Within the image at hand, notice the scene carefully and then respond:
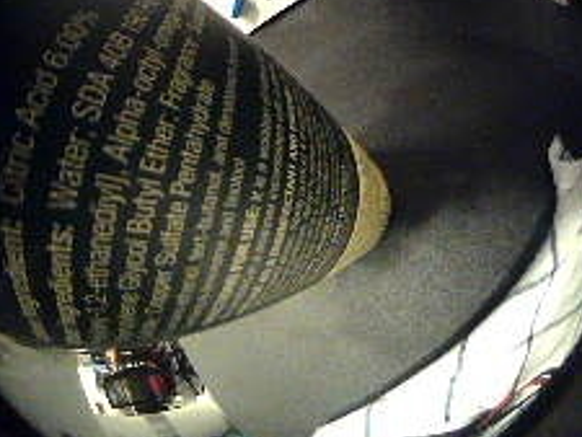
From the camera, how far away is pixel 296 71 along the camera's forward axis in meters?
0.18

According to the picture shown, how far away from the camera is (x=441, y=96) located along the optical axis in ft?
0.32

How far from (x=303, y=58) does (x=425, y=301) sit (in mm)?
259

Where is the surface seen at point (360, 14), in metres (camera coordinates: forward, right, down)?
(0.127, 0.087, -0.212)

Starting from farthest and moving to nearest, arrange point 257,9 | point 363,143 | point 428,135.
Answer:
point 257,9 → point 363,143 → point 428,135

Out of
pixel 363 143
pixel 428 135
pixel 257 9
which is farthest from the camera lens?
pixel 257 9

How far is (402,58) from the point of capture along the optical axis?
0.11m

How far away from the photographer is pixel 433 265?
0.11 meters

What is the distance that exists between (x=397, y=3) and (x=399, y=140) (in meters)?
0.16

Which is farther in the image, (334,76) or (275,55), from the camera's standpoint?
(275,55)

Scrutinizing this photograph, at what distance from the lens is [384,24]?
115mm

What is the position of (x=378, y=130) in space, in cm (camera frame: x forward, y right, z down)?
(13.0, 6.9, -6.3)

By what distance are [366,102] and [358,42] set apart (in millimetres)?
75

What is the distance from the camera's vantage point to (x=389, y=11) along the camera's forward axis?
108 mm

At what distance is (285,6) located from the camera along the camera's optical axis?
171 mm

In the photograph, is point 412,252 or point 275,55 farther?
point 275,55

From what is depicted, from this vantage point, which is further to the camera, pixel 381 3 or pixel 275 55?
pixel 275 55

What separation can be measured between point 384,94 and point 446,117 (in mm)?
53

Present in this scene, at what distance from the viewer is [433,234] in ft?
0.36

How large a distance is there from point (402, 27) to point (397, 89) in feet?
0.24

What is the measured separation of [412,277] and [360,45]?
0.670 ft

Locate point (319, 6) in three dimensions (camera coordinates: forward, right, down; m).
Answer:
(0.157, 0.049, -0.278)

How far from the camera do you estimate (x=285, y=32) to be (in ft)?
0.63
